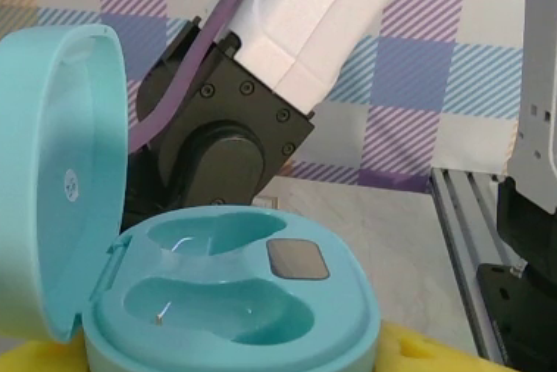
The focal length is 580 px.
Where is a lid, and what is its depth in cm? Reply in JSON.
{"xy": [9, 161], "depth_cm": 7.0}
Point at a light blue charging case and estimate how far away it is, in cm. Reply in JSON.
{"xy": [228, 318], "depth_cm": 8.5}
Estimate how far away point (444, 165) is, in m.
0.737
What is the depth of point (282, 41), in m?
0.247
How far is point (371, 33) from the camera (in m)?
0.690
